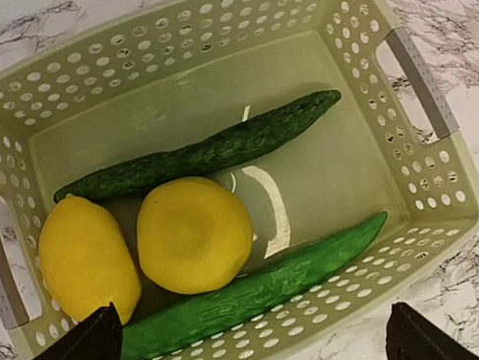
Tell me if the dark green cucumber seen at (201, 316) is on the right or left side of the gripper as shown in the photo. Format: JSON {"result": "left"}
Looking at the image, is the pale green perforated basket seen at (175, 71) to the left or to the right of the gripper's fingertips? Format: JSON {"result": "left"}
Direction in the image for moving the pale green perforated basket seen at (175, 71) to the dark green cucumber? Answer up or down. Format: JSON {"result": "down"}
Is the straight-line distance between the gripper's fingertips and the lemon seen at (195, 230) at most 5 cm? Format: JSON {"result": false}
